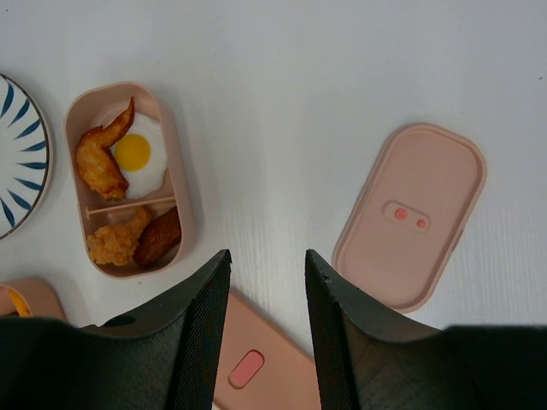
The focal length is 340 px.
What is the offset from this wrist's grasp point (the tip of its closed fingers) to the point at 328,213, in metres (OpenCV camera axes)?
(0.060, -0.014, 0.192)

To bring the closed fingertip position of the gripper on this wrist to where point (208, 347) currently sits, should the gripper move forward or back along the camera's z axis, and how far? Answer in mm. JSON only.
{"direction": "back", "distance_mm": 55}

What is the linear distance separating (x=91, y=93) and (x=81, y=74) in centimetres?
6.9

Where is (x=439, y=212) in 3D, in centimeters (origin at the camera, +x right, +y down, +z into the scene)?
(16.3, 0.4, 32.6)

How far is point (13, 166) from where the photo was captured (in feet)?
1.219

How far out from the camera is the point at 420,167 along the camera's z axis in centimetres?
32.9

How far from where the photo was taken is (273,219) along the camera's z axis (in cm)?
34.7

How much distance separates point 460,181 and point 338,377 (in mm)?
309

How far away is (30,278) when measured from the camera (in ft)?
1.210

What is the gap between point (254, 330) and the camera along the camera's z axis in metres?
0.341

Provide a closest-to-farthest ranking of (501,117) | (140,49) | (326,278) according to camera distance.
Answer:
(326,278) → (501,117) → (140,49)

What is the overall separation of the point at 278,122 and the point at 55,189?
0.854 ft

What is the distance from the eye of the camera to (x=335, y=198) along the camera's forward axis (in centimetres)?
34.1

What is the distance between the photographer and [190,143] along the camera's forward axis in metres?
0.357

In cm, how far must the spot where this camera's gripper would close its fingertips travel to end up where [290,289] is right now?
20.7

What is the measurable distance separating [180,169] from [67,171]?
0.139m

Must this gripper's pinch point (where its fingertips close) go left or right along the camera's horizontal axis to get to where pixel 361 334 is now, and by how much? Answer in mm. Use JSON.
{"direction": "right", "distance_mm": 20}

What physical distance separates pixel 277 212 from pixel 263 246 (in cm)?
3.8

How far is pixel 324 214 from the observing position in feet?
1.122

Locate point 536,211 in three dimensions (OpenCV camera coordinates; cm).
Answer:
(25.5, 0.3, 32.1)

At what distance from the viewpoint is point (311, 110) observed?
34.4 centimetres

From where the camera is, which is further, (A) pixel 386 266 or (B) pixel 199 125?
(B) pixel 199 125

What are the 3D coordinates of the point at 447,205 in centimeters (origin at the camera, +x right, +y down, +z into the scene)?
(17.0, -0.2, 32.5)

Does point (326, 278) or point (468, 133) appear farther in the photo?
point (468, 133)

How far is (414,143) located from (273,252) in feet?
0.584

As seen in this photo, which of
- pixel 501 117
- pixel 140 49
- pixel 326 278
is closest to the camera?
pixel 326 278
